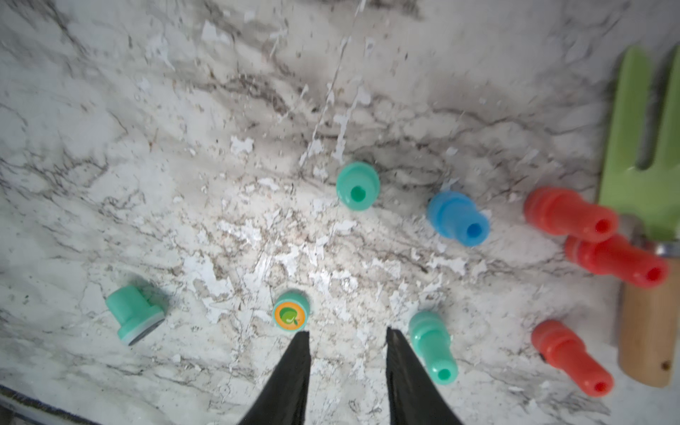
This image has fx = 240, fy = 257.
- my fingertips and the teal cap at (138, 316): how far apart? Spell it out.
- one hundred fifty-seven millimetres
